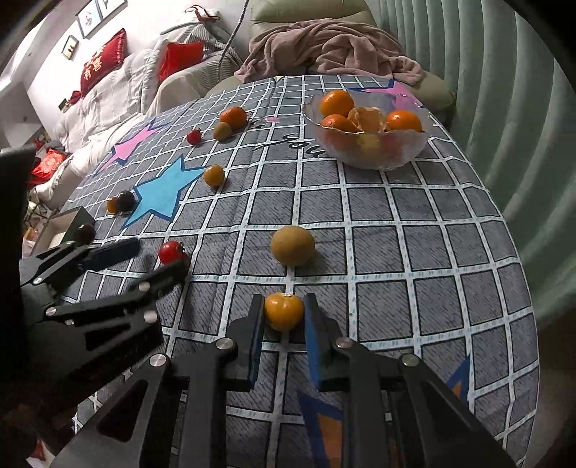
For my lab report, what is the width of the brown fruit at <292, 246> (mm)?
27 mm
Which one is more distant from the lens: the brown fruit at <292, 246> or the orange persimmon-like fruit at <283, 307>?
the brown fruit
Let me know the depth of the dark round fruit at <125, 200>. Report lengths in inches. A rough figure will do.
9 in
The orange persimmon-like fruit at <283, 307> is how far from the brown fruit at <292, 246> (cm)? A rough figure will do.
4 cm
